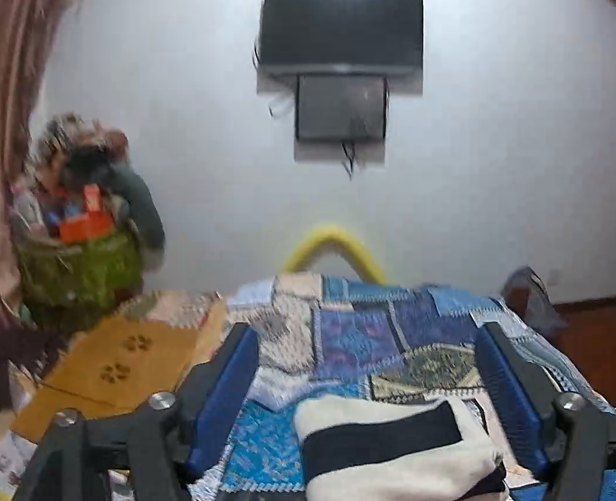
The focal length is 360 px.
- checking depth order, the spot at pixel x=78, y=282 or the spot at pixel x=402, y=193 nearer the camera?
- The spot at pixel x=78, y=282.
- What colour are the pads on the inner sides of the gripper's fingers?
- Dark blue
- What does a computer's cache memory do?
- It keeps frequently used data close to the processor so it can be reached quickly.
- Say the depth of the patchwork bedspread located at x=366, y=344. A rough figure will do.
- 0.8m.
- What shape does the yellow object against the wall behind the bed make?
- A rounded arch
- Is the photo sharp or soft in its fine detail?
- It is rather soft and grainy, with fine details smeared.
- How far off is the yellow-brown mat located at x=125, y=368 from whoever took this picture? A rough figure will do.
- 0.7m.
- Compute the depth of the TV located at x=343, y=26 in camera coordinates. A rough figure will do.
- 1.4m.
